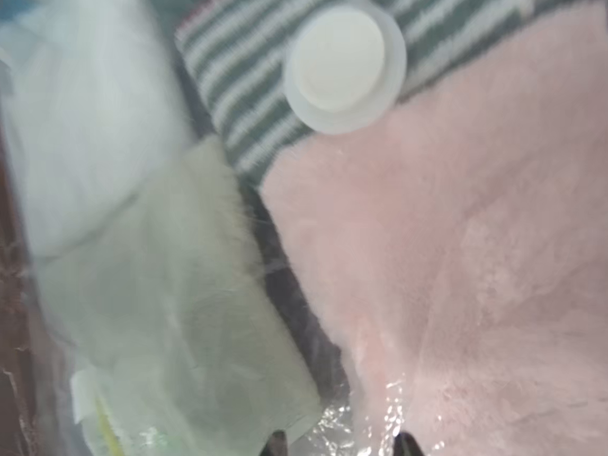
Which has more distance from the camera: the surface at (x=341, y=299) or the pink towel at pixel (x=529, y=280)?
surface at (x=341, y=299)

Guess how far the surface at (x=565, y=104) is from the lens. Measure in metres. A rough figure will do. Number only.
0.12

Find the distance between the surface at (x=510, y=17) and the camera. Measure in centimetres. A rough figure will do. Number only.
13

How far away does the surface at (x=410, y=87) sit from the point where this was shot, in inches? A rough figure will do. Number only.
6

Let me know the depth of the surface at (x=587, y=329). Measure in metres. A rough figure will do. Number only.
0.11

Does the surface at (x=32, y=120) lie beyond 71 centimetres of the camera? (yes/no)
No.

